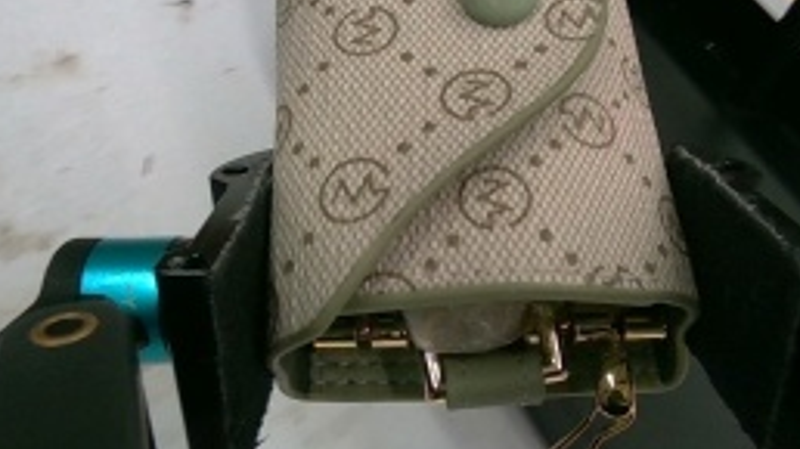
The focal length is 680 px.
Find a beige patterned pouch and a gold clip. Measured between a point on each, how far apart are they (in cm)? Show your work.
Beige patterned pouch: at (475, 246), depth ≈ 8.5 cm
Gold clip: at (615, 397), depth ≈ 9.0 cm
Offset across the image ≈ 2.8 cm
Depth offset = 9.0 − 8.5 = 0.5 cm
Distance = √(offset across the image² + depth offset²) = √(2.8² + 0.5²) = 2.8 cm
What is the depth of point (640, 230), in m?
0.089
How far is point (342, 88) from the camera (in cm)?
9.2
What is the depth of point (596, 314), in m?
0.093
